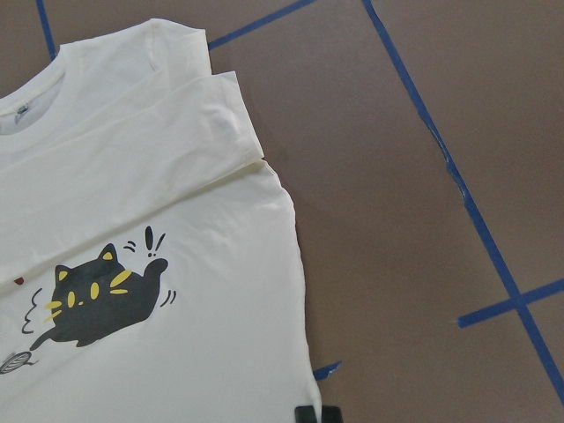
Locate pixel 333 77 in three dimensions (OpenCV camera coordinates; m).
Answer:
(0.057, -0.151, 0.464)

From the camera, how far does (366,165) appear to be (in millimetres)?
435

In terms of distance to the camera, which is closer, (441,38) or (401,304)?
(401,304)

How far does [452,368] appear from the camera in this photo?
37.8cm

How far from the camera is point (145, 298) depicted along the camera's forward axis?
0.448 metres

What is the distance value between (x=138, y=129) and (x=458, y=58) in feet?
1.233

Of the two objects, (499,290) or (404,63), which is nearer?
(499,290)

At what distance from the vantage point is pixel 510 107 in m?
0.419

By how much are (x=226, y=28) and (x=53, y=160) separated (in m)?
0.272

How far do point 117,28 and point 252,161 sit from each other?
272mm

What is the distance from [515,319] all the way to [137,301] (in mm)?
382

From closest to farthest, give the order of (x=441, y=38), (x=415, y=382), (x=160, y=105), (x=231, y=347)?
(x=415, y=382)
(x=231, y=347)
(x=441, y=38)
(x=160, y=105)

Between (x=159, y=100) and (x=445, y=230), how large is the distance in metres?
0.361

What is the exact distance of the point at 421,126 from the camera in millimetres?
433

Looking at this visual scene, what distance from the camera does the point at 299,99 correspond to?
0.467 m

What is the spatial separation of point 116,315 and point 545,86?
0.516 meters

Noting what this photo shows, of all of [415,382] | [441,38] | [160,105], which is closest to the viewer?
[415,382]

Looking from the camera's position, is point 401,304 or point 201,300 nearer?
point 401,304

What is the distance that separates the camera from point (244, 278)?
43.2 cm

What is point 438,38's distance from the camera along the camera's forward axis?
45.0 centimetres

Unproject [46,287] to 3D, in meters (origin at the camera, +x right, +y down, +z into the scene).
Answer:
(-0.276, 0.090, 0.474)

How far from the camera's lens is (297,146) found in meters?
0.454

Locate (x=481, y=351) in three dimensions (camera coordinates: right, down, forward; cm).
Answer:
(18.4, 13.1, 37.7)
